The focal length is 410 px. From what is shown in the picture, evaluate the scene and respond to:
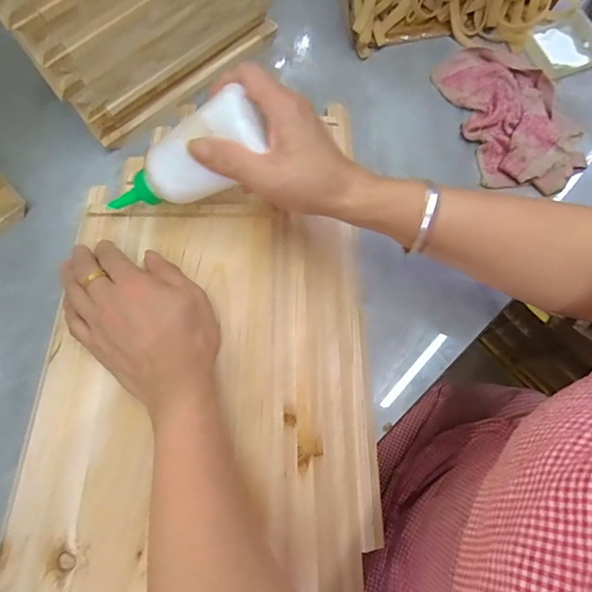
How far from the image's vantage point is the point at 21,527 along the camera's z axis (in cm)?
31.3

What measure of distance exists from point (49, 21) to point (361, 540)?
502 mm

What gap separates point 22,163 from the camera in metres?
0.479

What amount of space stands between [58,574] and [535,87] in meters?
0.655

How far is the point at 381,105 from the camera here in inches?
19.65

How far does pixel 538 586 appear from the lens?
16.8cm

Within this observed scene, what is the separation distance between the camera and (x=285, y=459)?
0.324 m

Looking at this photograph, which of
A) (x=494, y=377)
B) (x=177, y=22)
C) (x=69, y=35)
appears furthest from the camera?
(x=494, y=377)

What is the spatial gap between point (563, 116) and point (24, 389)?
645 mm

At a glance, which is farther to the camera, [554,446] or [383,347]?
[383,347]

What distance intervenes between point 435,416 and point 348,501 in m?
0.176

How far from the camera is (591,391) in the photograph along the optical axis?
0.782 feet

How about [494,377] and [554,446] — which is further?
[494,377]

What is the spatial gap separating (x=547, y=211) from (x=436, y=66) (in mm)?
286

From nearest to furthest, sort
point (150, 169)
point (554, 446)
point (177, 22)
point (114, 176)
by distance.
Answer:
point (554, 446) < point (150, 169) < point (177, 22) < point (114, 176)

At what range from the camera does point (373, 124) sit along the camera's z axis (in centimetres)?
49.5

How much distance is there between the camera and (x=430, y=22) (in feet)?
1.689

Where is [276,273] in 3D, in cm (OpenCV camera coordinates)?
(-1.7, -2.0, 36.4)

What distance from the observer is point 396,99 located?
49.8 centimetres

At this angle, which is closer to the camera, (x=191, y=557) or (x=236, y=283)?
(x=191, y=557)

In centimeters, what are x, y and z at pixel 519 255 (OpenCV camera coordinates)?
(17.0, -3.1, 31.5)

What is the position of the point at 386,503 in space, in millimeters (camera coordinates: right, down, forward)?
(103, 235, 467)

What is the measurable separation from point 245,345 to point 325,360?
0.077 meters
